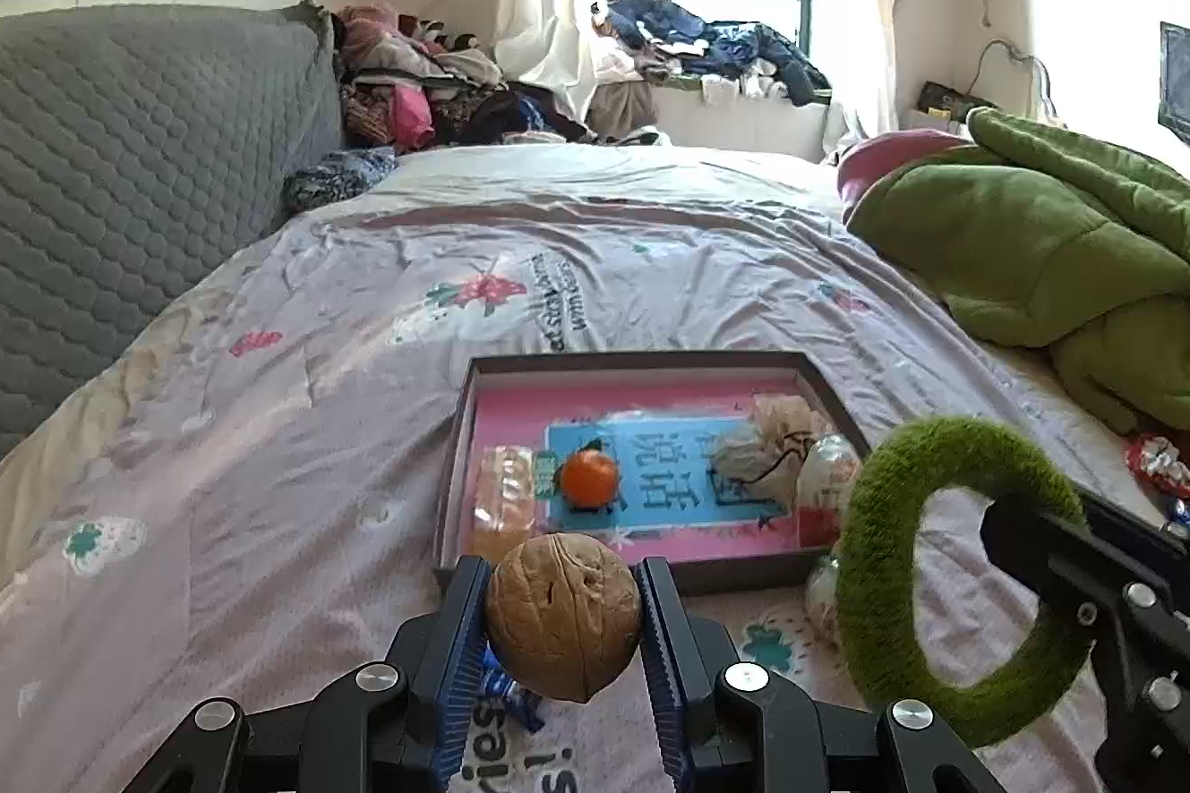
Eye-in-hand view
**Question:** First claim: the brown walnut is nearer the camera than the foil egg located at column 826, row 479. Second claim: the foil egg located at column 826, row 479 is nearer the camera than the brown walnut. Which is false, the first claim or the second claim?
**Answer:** the second claim

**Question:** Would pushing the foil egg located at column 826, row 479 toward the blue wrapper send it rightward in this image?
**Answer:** no

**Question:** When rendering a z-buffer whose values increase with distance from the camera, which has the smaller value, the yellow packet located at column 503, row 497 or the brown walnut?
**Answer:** the brown walnut

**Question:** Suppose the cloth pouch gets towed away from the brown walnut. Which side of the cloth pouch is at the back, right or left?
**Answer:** left

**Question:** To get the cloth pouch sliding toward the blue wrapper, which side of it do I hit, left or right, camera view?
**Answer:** right

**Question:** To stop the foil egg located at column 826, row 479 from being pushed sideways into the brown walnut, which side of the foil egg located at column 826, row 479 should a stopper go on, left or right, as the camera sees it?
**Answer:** left

